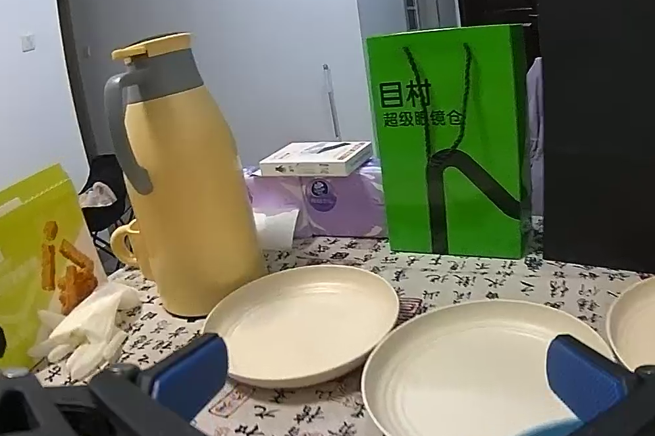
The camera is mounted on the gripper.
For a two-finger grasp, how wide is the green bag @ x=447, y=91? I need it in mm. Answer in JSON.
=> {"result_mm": 181}
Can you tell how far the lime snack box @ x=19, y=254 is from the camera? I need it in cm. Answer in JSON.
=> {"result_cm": 46}
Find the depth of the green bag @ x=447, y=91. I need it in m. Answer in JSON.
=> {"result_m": 0.54}
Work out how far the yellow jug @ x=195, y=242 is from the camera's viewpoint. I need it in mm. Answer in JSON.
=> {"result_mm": 511}
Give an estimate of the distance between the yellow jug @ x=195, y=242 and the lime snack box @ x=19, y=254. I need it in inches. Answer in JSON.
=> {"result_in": 9}
